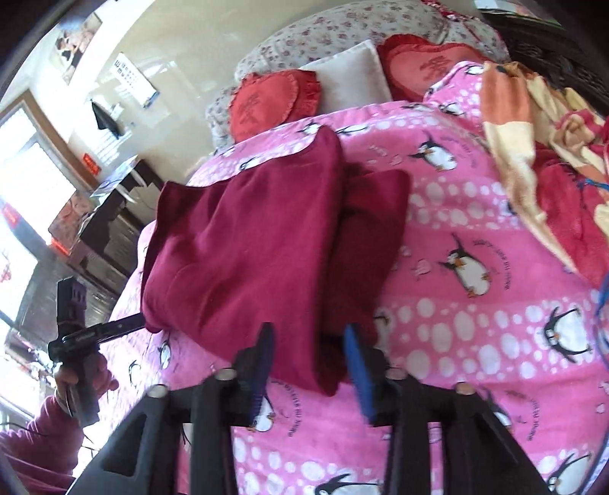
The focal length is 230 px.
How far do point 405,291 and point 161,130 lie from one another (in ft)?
5.888

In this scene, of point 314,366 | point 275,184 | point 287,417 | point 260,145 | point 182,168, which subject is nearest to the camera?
point 314,366

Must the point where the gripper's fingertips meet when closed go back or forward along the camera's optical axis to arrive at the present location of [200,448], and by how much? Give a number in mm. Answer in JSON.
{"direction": "back", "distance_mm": 86}

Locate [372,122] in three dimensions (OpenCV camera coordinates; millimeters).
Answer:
(87, -194, 255)

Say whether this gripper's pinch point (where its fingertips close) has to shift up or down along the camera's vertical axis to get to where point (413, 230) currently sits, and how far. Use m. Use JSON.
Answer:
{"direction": "up", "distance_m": 0.074}

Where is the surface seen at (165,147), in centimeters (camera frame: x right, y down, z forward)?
(-103.4, -90.5, 132.5)

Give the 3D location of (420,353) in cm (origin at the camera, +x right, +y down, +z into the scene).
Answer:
(8.6, 6.2, 15.5)

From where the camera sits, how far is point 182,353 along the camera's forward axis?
271 millimetres

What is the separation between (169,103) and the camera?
40.29 inches

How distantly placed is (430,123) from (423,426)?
29.4 centimetres

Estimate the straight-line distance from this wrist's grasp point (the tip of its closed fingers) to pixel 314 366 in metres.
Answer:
0.027

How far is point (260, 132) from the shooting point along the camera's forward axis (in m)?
0.647

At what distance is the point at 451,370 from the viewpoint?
0.139 metres

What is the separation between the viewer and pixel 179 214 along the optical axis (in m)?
0.344

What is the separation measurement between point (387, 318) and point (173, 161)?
1863 millimetres

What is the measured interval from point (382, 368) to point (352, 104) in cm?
72.0

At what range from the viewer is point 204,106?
106.2 centimetres

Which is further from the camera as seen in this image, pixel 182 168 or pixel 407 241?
pixel 182 168

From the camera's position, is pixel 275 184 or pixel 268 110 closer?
pixel 275 184

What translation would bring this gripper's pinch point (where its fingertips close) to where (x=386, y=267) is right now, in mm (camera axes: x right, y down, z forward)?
(61, -39, 46)

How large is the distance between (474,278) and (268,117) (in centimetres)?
70.9

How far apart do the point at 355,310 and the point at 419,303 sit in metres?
0.058

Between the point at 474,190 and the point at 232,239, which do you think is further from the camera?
the point at 232,239

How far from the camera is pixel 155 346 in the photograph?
309mm

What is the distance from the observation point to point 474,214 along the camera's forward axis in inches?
7.30

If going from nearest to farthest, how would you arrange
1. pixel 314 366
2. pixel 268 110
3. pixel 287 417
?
1. pixel 314 366
2. pixel 287 417
3. pixel 268 110

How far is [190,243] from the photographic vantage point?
296mm
